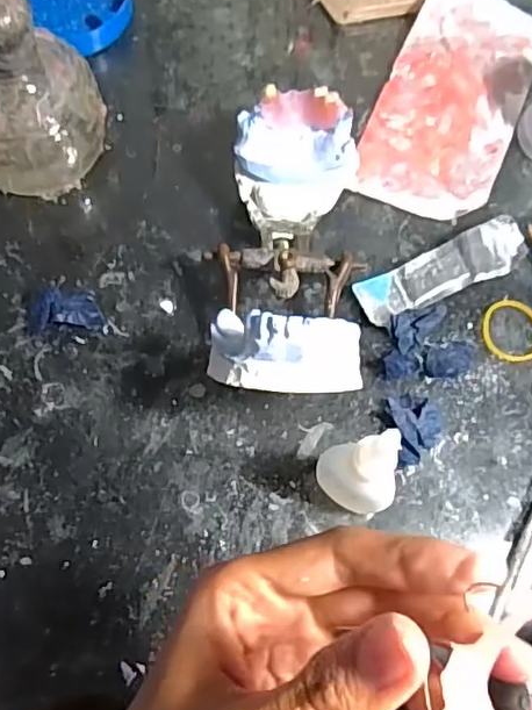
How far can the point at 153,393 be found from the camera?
1.048ft

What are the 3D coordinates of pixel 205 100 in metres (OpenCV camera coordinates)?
(-0.036, -0.141, 0.389)

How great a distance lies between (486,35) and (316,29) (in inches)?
3.80

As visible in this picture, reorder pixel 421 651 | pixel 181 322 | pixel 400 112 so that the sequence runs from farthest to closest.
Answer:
pixel 400 112
pixel 181 322
pixel 421 651

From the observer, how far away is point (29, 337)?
1.074 ft

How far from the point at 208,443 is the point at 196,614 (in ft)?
0.461

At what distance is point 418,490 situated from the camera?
0.309m

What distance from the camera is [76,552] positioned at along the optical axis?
0.288m

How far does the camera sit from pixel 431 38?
0.405 metres

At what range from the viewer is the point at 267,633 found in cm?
17.7

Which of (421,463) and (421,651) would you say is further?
(421,463)

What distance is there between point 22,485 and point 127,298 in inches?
4.28

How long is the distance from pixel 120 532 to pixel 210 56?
0.912 ft

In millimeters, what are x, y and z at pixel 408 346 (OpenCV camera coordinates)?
(70, -2, 333)

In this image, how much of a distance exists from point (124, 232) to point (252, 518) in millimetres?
167

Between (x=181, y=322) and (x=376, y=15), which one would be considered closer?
(x=181, y=322)

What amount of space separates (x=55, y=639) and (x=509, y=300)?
0.276 m

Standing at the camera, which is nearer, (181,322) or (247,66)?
(181,322)

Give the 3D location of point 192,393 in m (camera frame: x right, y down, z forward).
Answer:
(-0.037, 0.020, 0.320)

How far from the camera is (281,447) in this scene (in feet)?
1.026

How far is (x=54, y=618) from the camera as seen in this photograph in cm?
27.5

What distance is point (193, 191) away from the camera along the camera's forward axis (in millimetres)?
366

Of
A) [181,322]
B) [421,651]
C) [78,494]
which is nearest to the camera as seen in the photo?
[421,651]
